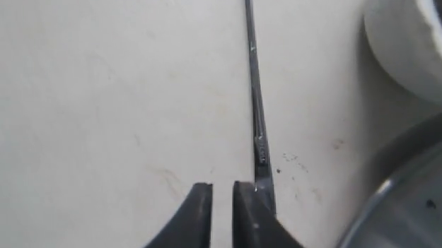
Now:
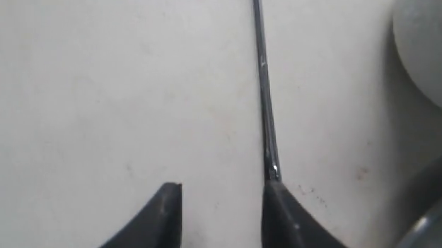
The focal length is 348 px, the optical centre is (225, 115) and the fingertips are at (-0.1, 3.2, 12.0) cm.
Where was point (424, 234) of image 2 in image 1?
[388, 195]
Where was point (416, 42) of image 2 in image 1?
[380, 30]
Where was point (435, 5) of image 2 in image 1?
out of view
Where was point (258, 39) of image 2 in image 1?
[248, 27]
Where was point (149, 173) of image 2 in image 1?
[154, 142]
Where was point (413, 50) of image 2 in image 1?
[379, 36]
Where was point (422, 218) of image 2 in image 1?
[386, 181]
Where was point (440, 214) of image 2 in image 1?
[403, 176]
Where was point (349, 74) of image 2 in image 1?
[327, 59]
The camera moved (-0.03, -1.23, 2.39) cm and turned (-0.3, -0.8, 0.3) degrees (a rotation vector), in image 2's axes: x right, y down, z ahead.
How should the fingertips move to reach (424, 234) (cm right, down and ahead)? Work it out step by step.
Match in image 1: (388, 195)
Lens distortion: small
Without the rotation = (388, 195) rotated by (0.3, 0.8, -0.3) degrees = (394, 193)
Shift in y = 193 - 234 = -41 px
Pixels from centre = 193 - 115 = 78 px
Depth = (focal length * move down - pixels from centre * move ahead) / shift = (348 * (-1.23) - 78 * 2.39) / (-41) = (-428.04 - 186.42) / (-41) = -614.46 / (-41) = 15.0 cm
Right of the camera = (x - centre x) * depth / focal length = (424 - 225) * 15.0 / 348 = 8.6 cm
Down from the camera = (y - centre y) * depth / focal length = (234 - 115) * 15.0 / 348 = 5.1 cm
Offset = (right, down, depth) - fingertips = (8.6, 5.1, 15.0) - (-0.1, 3.2, 12.0) = (8.7, 1.9, 3.0) cm
If I closed now, would that point be between the fingertips? no
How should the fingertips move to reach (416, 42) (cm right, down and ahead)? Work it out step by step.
Match in image 1: (380, 30)
Lens distortion: small
Without the rotation = (380, 30) rotated by (0.3, 0.8, -0.3) degrees = (386, 27)
Shift in x = 386 - 416 = -30 px
Pixels from centre = 386 - 225 = 161 px
Depth = (focal length * move right - pixels from centre * move ahead) / shift = (348 * (-0.03) - 161 * 2.39) / (-30) = (-10.44 - 384.79) / (-30) = -395.23 / (-30) = 13.2 cm
Right of the camera = (x - centre x) * depth / focal length = (416 - 225) * 13.2 / 348 = 7.2 cm
Down from the camera = (y - centre y) * depth / focal length = (42 - 115) * 13.2 / 348 = -2.8 cm
Offset = (right, down, depth) - fingertips = (7.2, -2.8, 13.2) - (-0.1, 3.2, 12.0) = (7.3, -6.0, 1.2) cm
If I closed now, would that point be between the fingertips? no
